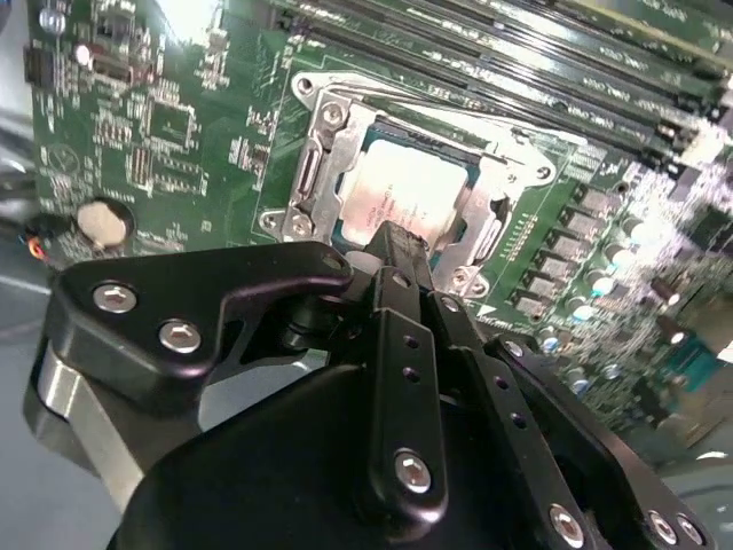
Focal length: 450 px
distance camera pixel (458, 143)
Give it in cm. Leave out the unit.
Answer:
16.8
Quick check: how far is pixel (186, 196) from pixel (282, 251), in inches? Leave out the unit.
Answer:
3.9
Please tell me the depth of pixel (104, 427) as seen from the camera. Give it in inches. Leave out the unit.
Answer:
2.5
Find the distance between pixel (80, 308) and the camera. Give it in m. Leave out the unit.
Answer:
0.064
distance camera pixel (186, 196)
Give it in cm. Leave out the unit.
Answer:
18.6
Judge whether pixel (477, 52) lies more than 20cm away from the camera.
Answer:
No.
